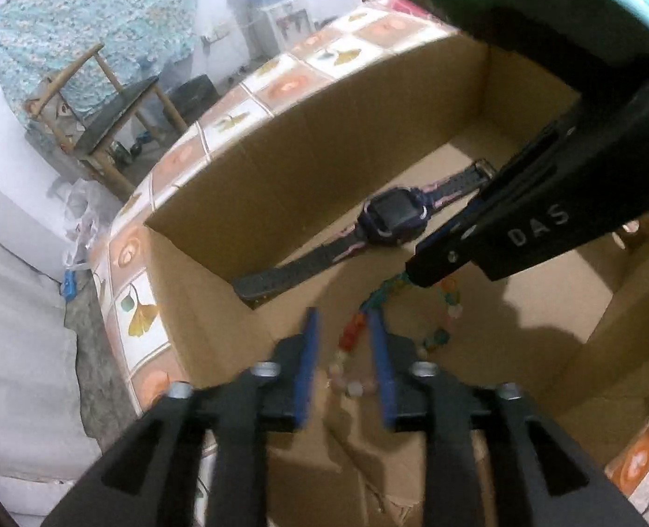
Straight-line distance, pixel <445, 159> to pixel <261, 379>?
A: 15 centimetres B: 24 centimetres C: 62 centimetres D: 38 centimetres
B
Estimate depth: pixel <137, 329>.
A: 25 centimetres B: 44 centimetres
A
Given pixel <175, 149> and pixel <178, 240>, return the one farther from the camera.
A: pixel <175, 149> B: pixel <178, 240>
A
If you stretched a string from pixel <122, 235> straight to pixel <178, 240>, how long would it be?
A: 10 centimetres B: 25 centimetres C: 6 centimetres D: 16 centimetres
B
